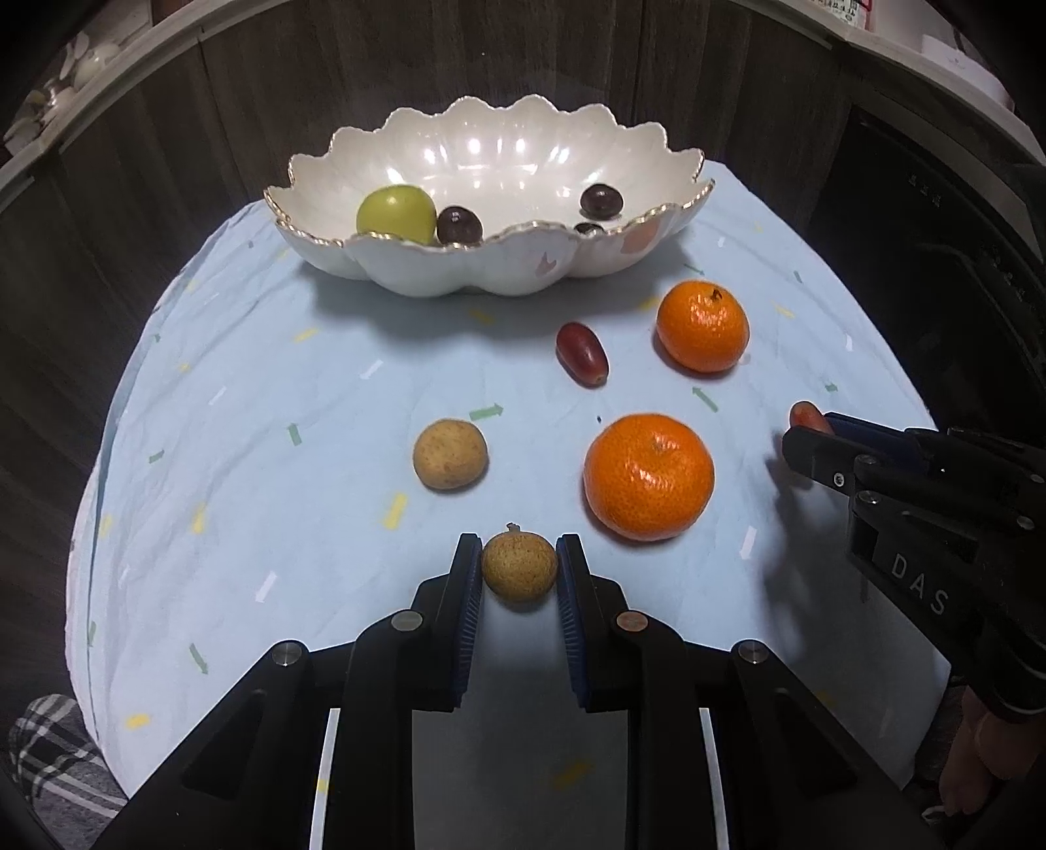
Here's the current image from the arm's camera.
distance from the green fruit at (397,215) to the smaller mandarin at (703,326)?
16.9 cm.
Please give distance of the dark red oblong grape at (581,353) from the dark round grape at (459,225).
11.5 cm.
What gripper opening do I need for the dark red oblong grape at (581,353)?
2.0 cm.
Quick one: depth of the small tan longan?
10.5 cm.
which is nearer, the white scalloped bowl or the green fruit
The white scalloped bowl.
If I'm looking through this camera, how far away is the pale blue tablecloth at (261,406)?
17.2 cm.
